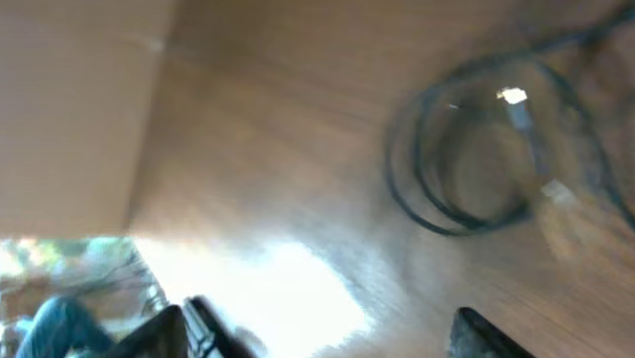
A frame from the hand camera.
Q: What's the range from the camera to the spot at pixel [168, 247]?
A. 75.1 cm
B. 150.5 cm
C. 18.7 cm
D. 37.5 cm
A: A. 75.1 cm
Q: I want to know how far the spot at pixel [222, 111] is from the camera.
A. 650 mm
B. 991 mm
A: A. 650 mm
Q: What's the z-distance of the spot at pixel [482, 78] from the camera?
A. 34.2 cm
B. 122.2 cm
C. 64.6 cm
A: A. 34.2 cm
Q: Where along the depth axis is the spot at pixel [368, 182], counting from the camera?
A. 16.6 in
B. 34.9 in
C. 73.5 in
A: A. 16.6 in
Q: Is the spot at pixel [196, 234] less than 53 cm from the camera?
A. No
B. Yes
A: A. No
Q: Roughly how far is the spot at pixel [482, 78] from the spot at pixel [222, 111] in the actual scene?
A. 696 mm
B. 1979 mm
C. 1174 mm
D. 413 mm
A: D. 413 mm
